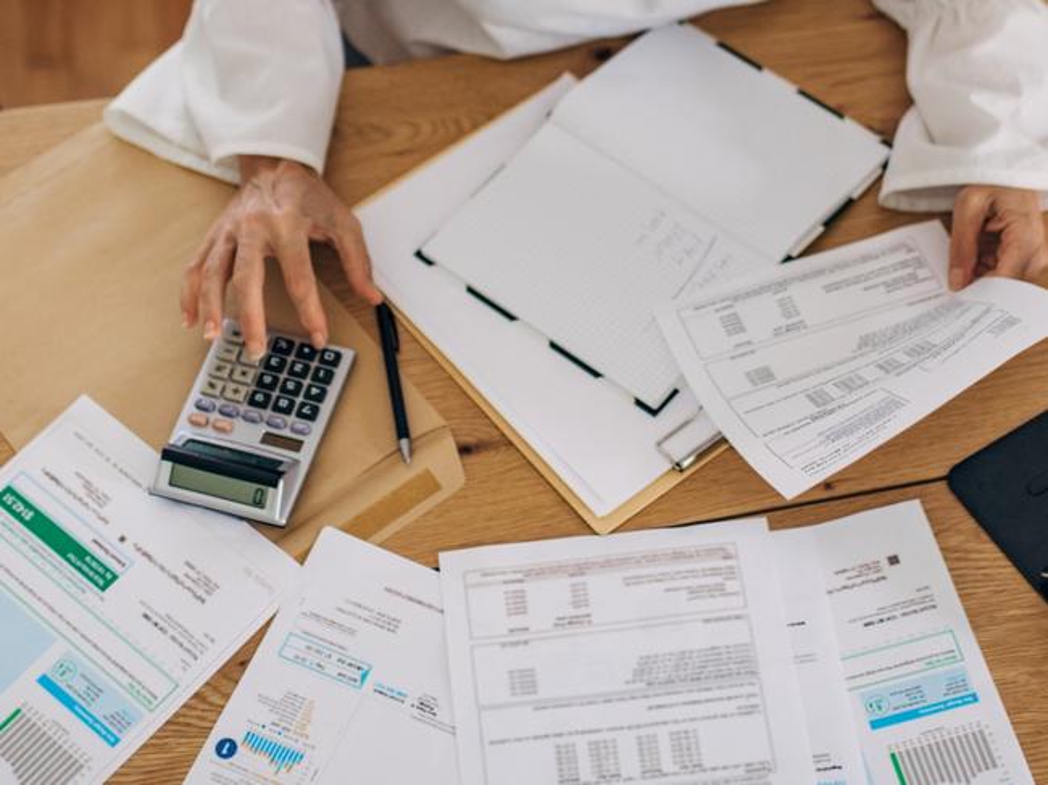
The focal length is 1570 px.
Input: Does the notebook page at (x=587, y=257) fit in 8 cm of space side to side?
Output: Nope.
Input: Does the black pen at (x=394, y=377) fit in 2.2 cm of space side to side?
Output: Yep.
Input: Does the calculator at (x=252, y=426) fit in 22 cm of space side to side?
Output: Yep.
Input: What is the longest measurement of the clipboard at (x=495, y=413)?
Output: Estimated 32.6 cm.
